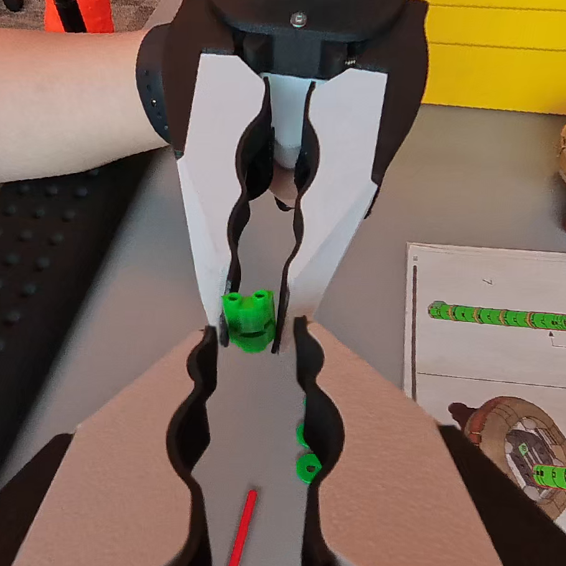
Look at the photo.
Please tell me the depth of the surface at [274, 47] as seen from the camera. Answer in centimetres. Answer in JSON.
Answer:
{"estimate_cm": 20.1}
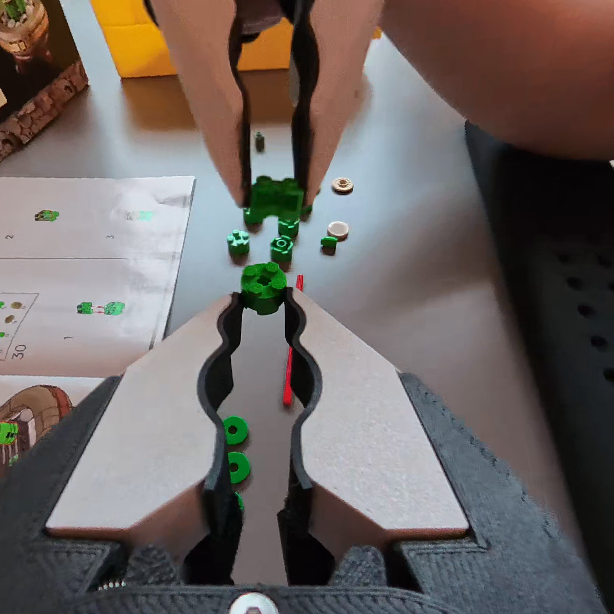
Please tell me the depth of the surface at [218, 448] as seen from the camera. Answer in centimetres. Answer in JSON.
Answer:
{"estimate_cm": 7.4}
